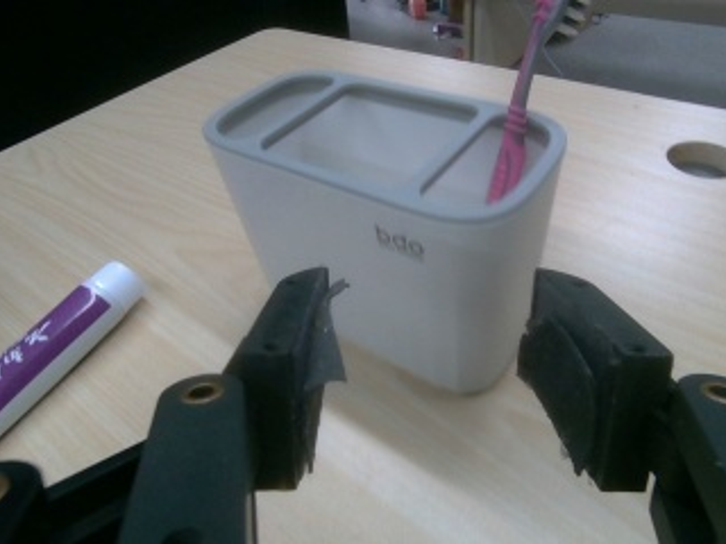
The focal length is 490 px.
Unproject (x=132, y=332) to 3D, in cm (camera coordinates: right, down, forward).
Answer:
(-13.4, 3.5, 29.3)

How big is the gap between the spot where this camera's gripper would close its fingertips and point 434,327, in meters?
0.09

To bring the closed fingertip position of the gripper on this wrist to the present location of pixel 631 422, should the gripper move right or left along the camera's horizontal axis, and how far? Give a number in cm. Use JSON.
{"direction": "right", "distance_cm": 2.5}

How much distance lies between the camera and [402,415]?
0.23 meters

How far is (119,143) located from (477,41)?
4.836 ft

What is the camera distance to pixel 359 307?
0.23m

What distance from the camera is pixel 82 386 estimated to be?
269 millimetres

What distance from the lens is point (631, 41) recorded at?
6.398ft

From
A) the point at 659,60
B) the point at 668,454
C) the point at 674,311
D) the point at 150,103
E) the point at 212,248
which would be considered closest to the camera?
the point at 668,454

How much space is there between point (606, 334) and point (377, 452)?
0.557 feet

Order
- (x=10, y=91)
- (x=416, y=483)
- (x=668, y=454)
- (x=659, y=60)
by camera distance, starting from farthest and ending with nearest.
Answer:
(x=659, y=60) → (x=10, y=91) → (x=416, y=483) → (x=668, y=454)

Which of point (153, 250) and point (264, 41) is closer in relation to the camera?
point (153, 250)

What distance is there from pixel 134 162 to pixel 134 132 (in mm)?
59

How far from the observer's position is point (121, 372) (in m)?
0.27

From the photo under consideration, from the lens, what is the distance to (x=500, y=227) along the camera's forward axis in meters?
0.15

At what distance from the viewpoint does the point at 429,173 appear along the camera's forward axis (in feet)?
0.57

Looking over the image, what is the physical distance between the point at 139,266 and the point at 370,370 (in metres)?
0.18

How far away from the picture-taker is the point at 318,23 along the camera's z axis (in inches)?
48.71

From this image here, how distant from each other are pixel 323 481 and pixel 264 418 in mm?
159

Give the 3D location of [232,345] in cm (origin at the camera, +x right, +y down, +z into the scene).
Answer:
(-7.2, 4.1, 27.6)

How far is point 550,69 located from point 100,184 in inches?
72.54

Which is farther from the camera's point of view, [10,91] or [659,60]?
[659,60]

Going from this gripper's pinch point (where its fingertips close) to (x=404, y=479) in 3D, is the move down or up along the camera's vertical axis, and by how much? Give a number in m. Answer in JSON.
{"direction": "down", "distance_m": 0.083}

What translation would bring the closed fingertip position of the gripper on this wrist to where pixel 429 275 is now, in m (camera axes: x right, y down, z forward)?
(0.011, -0.005, 0.067)

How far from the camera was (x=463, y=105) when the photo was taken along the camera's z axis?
0.685 ft

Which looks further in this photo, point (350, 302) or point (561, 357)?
point (350, 302)

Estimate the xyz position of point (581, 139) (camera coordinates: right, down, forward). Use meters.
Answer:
(0.173, -0.105, 0.381)
